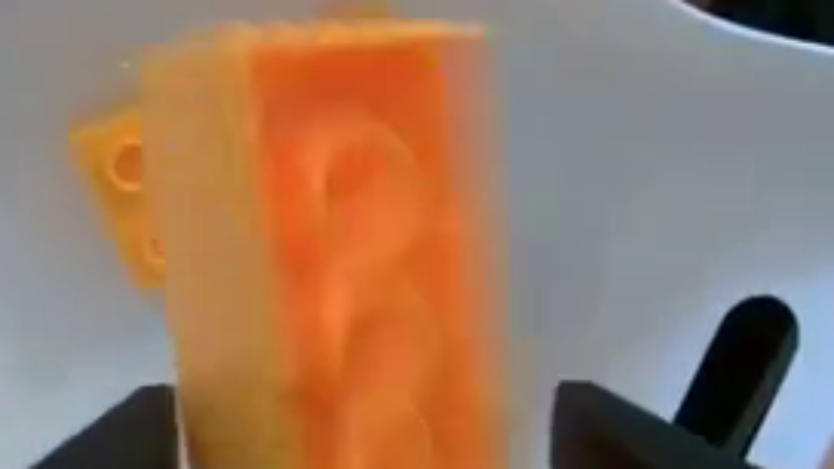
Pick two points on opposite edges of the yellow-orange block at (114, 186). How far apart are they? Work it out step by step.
Actual size ≈ 3.2 cm
Opposite edges: (103, 118), (130, 275)
Size in pixels = √((130 − 103)² + (275 − 118)²) = 159 px
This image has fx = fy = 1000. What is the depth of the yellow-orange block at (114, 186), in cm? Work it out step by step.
Distance from the camera = focal length × actual size ÷ size in pixels = 1000 × 3.2 ÷ 159 = 20.1 cm
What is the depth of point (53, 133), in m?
0.190
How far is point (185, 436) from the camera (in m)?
0.115
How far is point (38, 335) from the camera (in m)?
0.199
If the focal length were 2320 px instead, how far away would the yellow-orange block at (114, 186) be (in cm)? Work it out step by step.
Distance from the camera = focal length × actual size ÷ size in pixels = 2320 × 3.2 ÷ 159 = 46.7 cm
